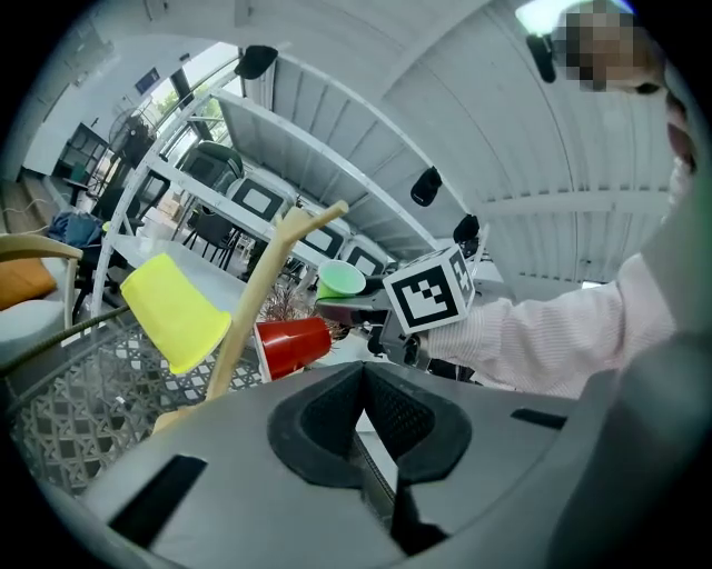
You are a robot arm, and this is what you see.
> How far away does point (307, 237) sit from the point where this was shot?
Approximately 78.4 centimeters
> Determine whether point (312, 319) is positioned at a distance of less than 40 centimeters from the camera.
Yep
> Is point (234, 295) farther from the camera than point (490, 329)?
Yep
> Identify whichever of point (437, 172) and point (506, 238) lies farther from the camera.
Point (506, 238)
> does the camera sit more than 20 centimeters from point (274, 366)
Nope
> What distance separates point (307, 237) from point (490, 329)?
Approximately 79.0 centimeters
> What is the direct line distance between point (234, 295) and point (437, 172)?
Approximately 127.8 centimeters
